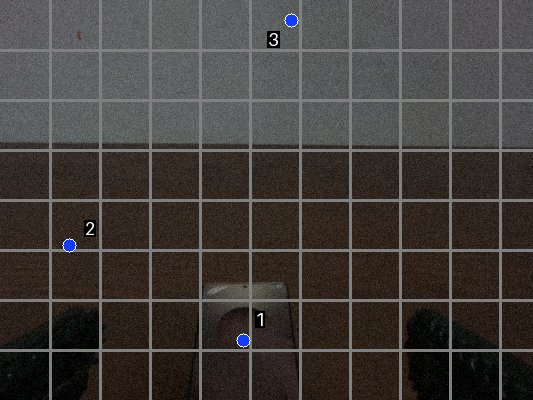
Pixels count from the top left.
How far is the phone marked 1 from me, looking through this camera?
~28.6 centimetres

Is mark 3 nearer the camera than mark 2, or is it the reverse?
mark 2

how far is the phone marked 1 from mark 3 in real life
~44.7 centimetres

